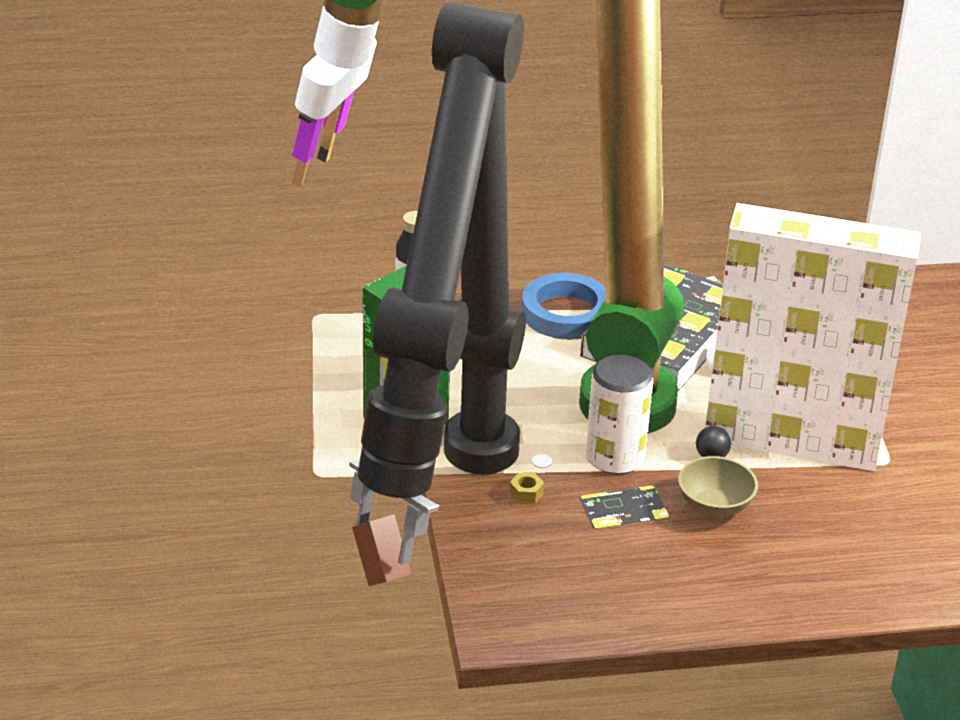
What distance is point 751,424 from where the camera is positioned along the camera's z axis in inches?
87.15

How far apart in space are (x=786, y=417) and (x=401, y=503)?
1.280m

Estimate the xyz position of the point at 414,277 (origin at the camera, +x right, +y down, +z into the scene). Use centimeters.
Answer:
(-5.9, -7.5, 178.7)

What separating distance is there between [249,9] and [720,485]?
2.979 meters

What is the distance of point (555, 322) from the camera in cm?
238.2

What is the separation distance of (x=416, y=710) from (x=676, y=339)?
2.985 ft

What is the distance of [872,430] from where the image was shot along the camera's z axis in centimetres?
217.7

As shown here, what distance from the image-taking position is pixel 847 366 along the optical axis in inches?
84.12

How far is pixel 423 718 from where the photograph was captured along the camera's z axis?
2972 mm

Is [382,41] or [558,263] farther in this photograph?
[382,41]

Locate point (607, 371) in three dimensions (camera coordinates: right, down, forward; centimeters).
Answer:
(13.9, 1.3, 214.0)

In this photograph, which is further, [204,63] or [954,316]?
[204,63]

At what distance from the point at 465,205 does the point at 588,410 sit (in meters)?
0.514

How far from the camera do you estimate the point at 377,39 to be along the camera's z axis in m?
4.744

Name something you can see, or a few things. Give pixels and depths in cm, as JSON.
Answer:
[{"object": "nut", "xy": [526, 488], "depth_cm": 214.2}, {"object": "box", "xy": [809, 334], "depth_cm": 212.5}]

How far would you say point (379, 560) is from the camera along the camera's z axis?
1.863 metres

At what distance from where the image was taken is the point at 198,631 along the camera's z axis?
3.106 meters

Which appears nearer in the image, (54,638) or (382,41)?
(54,638)
